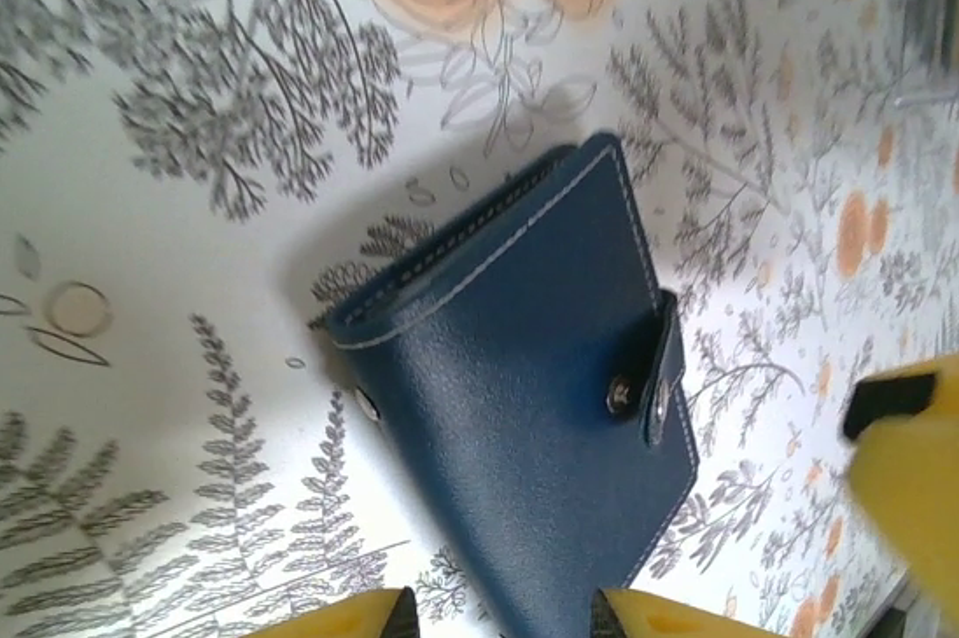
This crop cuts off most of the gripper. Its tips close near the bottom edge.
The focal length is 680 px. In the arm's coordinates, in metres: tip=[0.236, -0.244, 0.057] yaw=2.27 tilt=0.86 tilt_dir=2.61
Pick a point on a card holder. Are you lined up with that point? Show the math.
Card holder: pixel (504, 404)
Going straight down, the gripper lands at: (323, 529)
Gap right in the picture ~ 0.029 m
Gap up in the picture ~ 0.020 m
Picture right, in the arm's axes = (cos(yaw), sin(yaw)) = (cos(2.27), sin(2.27)) = (-0.644, 0.765)
Picture up, in the arm's axes = (-sin(yaw), cos(yaw)) = (-0.765, -0.644)
Move = gap right * picture right + gap up * picture up = 0.029 * (-0.644, 0.765) + 0.020 * (-0.765, -0.644) = (-0.034, 0.009) m
New position = tip + move = (0.236, -0.244) + (-0.034, 0.009) = (0.202, -0.235) m
Length of the move = sqrt((-0.034)**2 + 0.009**2) = 0.035 m
Lined up (within 0.02 m)? 0.035 >= 0.02, so no
